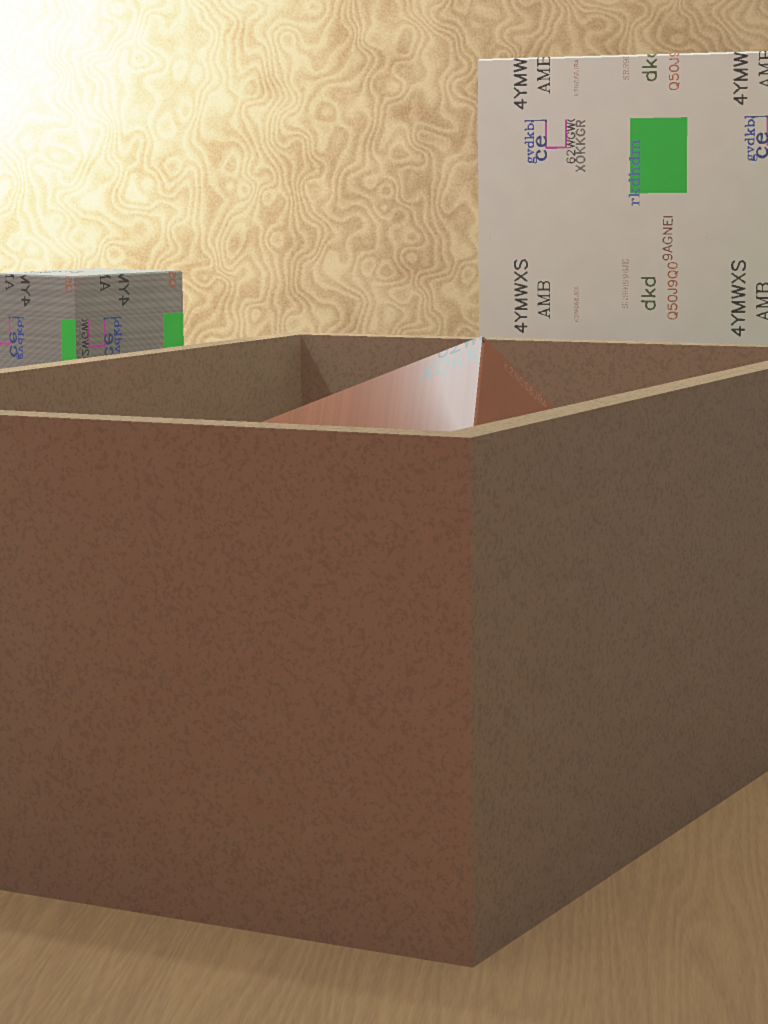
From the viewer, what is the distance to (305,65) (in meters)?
1.645

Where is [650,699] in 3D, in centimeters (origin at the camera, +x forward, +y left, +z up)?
(88.8, -9.8, -6.9)

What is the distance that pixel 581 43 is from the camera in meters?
1.625

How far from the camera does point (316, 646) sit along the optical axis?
0.779 meters

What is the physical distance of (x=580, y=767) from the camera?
83.4 cm

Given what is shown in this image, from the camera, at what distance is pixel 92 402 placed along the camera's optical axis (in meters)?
1.058

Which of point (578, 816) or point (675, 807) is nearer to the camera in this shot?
point (578, 816)

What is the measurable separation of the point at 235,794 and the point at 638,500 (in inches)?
7.24

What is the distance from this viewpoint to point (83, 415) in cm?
82.3

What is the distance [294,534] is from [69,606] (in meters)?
0.095

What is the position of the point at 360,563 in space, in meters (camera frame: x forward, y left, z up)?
(0.767, 0.007, -0.016)

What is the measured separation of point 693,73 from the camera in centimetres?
119.8

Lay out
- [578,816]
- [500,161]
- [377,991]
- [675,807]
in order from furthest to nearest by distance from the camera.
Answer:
1. [500,161]
2. [675,807]
3. [578,816]
4. [377,991]

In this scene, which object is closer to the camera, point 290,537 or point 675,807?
point 290,537

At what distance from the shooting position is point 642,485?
0.869 metres

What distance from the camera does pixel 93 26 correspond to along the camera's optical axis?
5.429ft

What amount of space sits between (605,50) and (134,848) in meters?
0.936

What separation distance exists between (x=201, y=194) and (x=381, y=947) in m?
0.961

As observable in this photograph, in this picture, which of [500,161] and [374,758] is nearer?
[374,758]

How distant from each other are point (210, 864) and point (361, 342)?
1.445 feet

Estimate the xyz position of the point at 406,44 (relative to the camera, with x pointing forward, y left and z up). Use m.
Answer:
(1.636, -0.015, 0.318)

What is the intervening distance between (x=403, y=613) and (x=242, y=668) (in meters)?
0.065

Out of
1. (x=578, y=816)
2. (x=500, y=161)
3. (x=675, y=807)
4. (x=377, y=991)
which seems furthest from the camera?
(x=500, y=161)
